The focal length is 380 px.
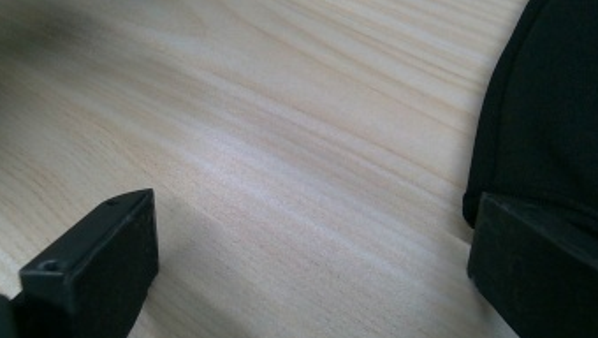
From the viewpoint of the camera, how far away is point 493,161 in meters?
0.114

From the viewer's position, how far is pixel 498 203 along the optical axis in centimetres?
8.3

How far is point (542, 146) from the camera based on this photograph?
0.116 meters

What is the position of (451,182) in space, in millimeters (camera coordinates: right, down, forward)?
(46, 4, 119)

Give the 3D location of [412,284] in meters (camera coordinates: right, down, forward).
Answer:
(0.030, 0.031, 0.103)

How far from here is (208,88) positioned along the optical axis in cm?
13.3

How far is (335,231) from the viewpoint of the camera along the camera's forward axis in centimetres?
10.9

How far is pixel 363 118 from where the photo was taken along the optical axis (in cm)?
13.0

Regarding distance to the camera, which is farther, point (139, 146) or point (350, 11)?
point (350, 11)

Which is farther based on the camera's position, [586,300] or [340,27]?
[340,27]

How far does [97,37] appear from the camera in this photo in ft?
0.466

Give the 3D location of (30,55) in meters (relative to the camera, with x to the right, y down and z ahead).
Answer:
(-0.100, -0.042, 0.137)

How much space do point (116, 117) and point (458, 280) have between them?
0.116 metres

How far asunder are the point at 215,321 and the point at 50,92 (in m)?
0.099

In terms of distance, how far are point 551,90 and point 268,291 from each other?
0.108 meters

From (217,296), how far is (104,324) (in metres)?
0.039

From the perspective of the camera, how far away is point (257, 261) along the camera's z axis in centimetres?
10.4

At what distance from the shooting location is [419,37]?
150 millimetres

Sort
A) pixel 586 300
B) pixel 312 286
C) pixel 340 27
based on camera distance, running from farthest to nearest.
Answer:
pixel 340 27
pixel 312 286
pixel 586 300

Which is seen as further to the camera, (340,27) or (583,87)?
(340,27)

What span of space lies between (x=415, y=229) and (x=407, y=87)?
53mm

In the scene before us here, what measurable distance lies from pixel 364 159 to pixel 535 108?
54 millimetres

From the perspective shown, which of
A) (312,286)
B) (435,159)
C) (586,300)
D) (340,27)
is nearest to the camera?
(586,300)
